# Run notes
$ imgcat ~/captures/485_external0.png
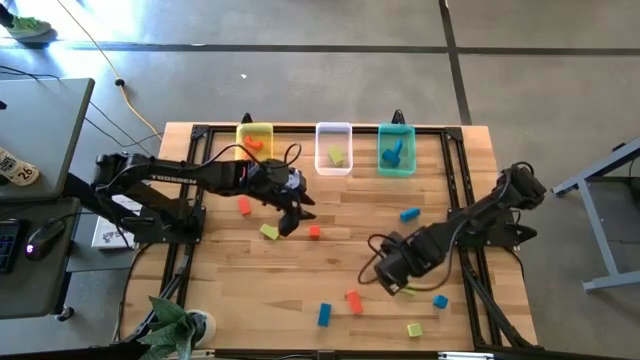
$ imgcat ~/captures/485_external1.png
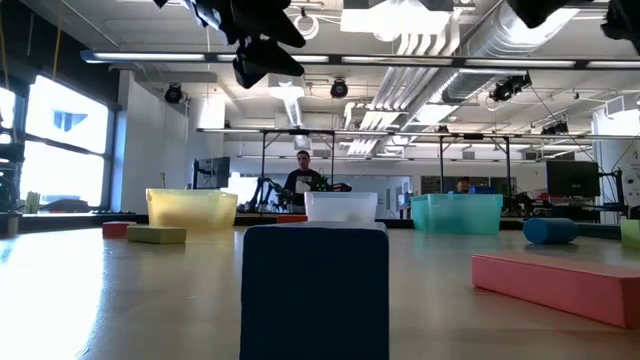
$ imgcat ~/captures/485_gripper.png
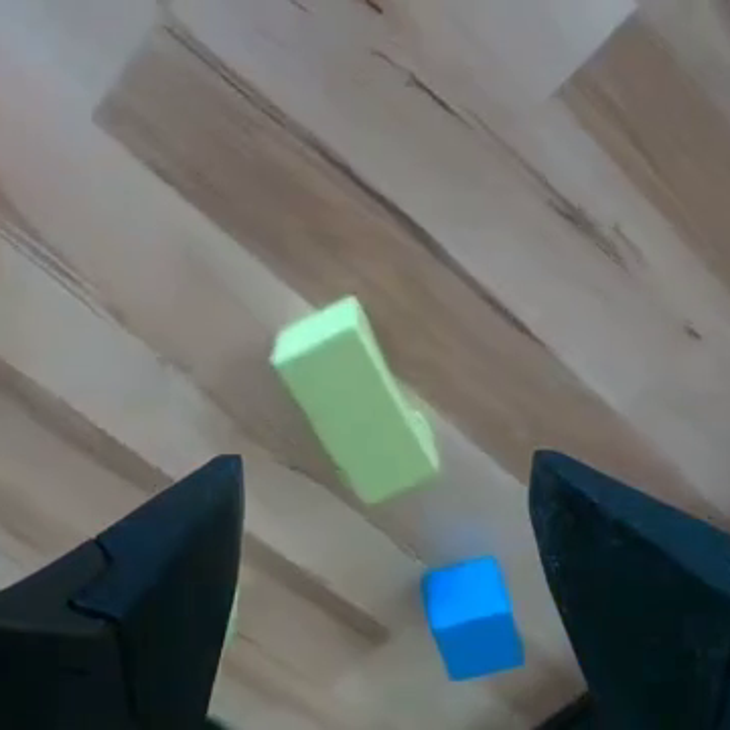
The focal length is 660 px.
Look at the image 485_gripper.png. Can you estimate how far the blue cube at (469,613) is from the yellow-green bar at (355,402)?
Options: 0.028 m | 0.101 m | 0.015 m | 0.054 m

0.101 m

